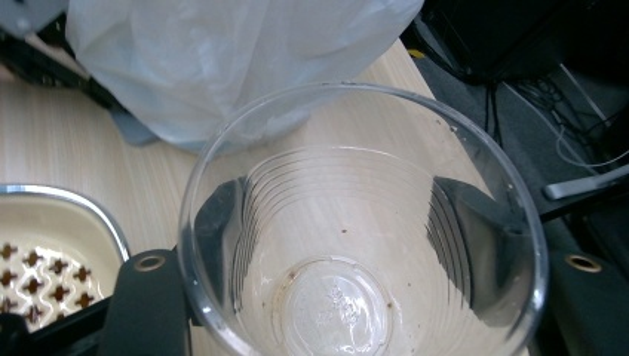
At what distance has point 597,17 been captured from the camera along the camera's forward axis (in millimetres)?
1429

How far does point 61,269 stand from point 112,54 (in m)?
0.129

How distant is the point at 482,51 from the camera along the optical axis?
1.536 m

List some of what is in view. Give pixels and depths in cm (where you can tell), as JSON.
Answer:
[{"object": "container", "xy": [67, 245], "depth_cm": 15.5}, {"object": "cup", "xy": [356, 245]}, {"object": "bag", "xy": [223, 60], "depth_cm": 18.3}]

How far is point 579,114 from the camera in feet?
6.167

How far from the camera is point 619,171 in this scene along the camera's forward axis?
1599 mm

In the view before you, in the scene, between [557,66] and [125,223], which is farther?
[557,66]

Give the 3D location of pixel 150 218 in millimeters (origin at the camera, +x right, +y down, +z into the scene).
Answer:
(-138, 35, 271)

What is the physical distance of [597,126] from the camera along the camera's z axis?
1.814m

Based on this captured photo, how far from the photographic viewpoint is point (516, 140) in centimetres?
157.3

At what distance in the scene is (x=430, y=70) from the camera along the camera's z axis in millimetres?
1594

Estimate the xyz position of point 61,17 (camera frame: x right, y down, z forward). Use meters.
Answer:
(-0.150, -0.096, 0.190)

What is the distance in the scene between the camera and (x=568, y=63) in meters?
1.885

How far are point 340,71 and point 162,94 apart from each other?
123 mm

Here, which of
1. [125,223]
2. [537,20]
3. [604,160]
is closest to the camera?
[125,223]

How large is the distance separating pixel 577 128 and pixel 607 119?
0.154 metres

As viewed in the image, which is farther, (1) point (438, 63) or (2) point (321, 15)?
(1) point (438, 63)

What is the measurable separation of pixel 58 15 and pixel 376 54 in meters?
0.196
